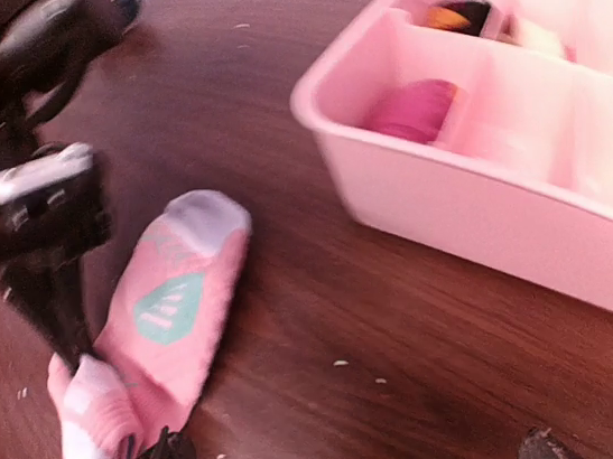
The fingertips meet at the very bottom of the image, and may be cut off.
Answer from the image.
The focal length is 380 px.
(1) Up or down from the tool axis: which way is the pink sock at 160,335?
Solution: Down
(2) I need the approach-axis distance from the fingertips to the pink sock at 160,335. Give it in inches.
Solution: About 3.3 in
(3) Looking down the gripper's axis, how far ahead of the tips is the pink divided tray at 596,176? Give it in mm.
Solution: About 148 mm
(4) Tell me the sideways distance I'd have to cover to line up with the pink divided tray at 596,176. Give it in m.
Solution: Right by 0.158 m
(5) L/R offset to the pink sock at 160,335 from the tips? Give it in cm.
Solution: Left by 10.1 cm
